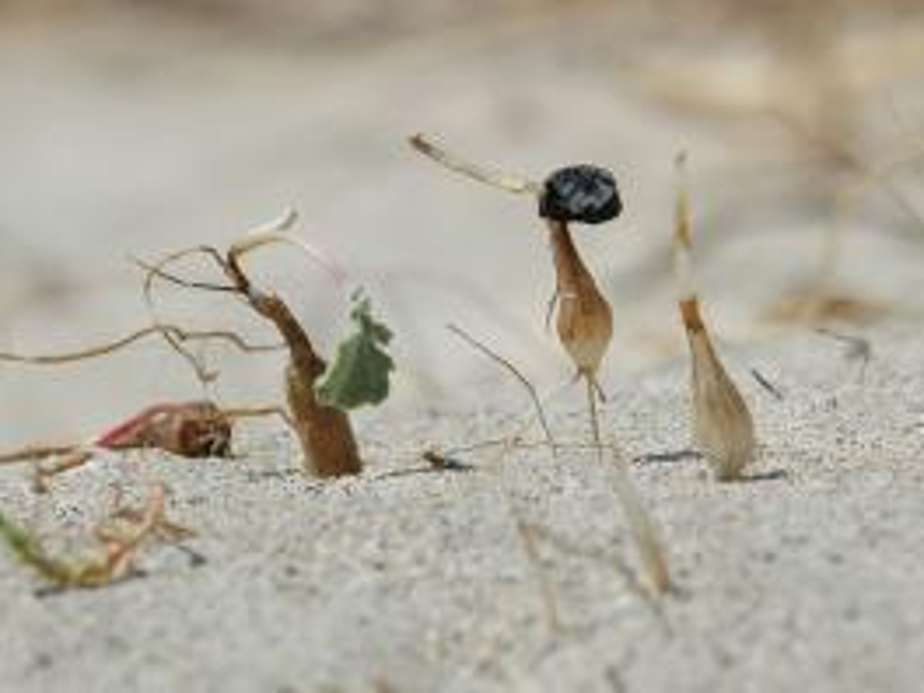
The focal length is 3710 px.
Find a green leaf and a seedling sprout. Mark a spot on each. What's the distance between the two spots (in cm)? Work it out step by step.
Green leaf: at (358, 362), depth ~ 32.0 cm
Seedling sprout: at (708, 369), depth ~ 31.8 cm
Offset across the image ~ 3.0 cm
Depth offset = 32.0 - 31.8 = 0.2 cm
Total distance = sqrt(offset across the image**2 + depth offset**2) = sqrt(3.0**2 + 0.2**2) = 3.0 cm
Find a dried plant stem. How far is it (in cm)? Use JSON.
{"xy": [68, 453], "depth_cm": 34.8}
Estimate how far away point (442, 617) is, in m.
0.291
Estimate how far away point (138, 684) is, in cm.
28.5
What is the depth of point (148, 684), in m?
0.285
